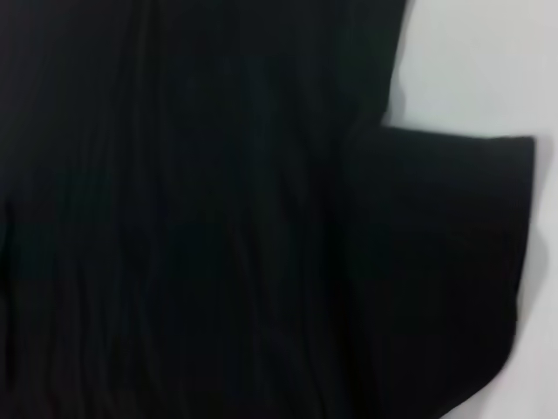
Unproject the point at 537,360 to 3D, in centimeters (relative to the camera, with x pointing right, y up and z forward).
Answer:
(10.1, -6.0, 21.3)

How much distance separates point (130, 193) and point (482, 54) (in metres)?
0.257

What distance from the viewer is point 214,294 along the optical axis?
319 millimetres

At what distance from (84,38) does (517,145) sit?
412 mm

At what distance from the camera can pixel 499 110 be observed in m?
0.248

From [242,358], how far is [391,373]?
0.088 meters

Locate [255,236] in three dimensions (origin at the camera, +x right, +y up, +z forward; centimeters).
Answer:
(-1.8, -1.5, 31.1)

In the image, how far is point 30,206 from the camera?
47.4 cm

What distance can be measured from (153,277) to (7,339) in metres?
0.173

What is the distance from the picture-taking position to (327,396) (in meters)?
0.257

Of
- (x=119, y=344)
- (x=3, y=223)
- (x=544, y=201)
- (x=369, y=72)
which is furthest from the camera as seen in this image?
(x=3, y=223)

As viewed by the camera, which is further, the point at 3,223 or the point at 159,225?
the point at 3,223

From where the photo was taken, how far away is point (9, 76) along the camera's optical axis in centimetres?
57.4

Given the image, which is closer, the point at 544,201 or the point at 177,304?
the point at 544,201

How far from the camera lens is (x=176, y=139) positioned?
37.7cm

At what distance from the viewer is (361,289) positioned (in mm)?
264

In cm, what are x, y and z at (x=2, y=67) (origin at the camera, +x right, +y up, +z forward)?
(-31.3, 15.8, 58.9)

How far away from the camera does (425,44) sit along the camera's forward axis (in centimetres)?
28.1

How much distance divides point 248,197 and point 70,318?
7.09 inches

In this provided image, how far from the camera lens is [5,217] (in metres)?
0.494

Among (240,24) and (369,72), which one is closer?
(369,72)

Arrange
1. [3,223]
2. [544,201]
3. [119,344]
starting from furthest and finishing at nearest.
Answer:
[3,223], [119,344], [544,201]

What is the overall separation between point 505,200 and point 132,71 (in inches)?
12.46
